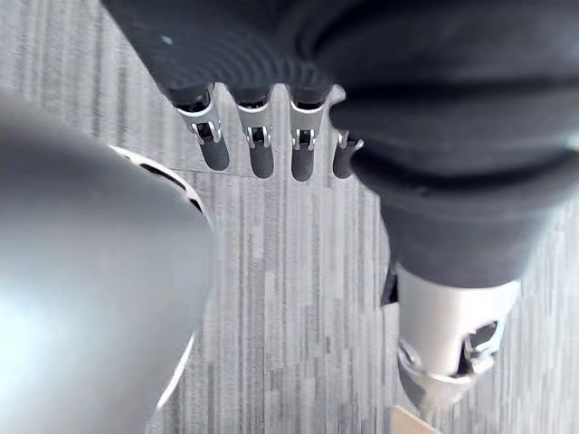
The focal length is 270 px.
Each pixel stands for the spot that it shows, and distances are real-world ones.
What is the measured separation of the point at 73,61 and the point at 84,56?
19 mm

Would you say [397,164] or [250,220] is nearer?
[397,164]

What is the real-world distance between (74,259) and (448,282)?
0.135m

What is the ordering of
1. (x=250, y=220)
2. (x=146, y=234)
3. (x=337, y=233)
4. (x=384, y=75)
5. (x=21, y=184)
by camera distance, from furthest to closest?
(x=337, y=233)
(x=250, y=220)
(x=146, y=234)
(x=21, y=184)
(x=384, y=75)

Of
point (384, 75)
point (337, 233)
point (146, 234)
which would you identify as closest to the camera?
point (384, 75)

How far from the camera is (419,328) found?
0.437ft

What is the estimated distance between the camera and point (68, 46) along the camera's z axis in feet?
1.498

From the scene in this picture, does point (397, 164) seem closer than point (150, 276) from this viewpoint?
Yes

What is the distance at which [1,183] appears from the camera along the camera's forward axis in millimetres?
82

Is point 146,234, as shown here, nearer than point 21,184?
No

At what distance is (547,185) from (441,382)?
13.4cm

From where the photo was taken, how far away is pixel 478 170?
0.068 m

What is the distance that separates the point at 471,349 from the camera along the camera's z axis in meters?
0.137

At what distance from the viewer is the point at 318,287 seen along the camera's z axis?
28.63 inches

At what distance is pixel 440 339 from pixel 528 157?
99 millimetres

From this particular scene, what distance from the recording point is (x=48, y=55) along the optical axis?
0.444 metres

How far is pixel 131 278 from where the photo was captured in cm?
11.9

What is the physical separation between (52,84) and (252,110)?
1.656ft

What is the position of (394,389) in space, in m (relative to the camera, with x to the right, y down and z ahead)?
(0.305, 0.514, 0.868)

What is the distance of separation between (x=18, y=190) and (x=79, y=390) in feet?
0.231

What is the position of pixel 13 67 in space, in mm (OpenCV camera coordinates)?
(-447, -249, 420)

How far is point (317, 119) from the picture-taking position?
0.164m

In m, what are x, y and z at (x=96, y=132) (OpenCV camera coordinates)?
(-0.350, -0.162, 0.476)
